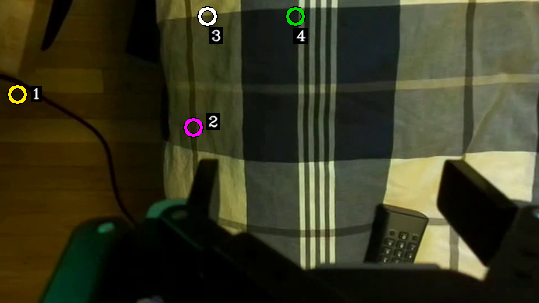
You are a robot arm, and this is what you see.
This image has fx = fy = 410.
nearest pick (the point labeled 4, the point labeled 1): point labeled 4
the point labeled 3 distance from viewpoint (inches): 17.1
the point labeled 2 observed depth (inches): 19.1
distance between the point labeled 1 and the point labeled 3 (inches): 32.1
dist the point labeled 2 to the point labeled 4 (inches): 7.1
